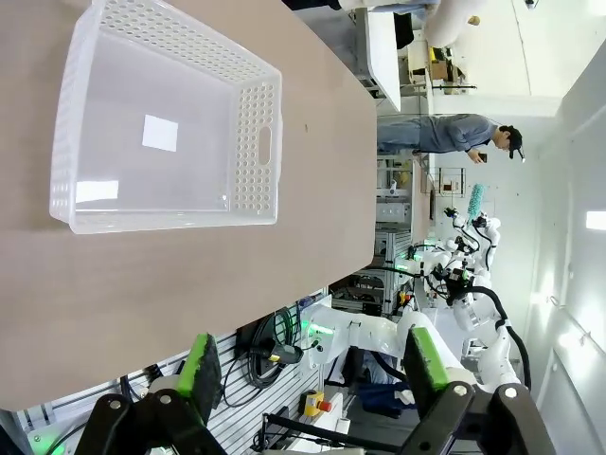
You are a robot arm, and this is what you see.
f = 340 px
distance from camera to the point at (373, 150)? About 1100 mm from the camera.
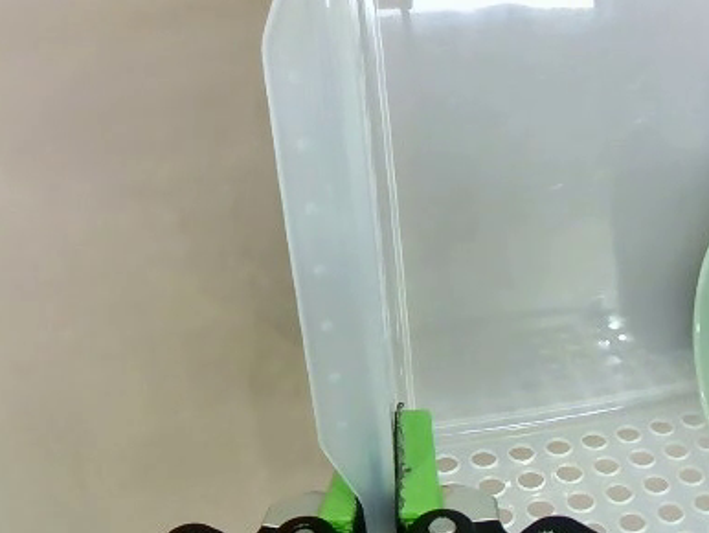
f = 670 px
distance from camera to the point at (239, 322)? About 207 mm from the camera.
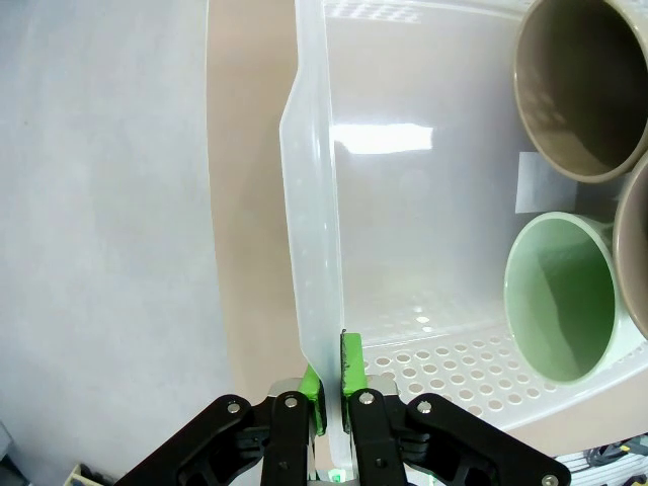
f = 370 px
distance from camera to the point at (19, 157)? About 1130 mm from the camera.
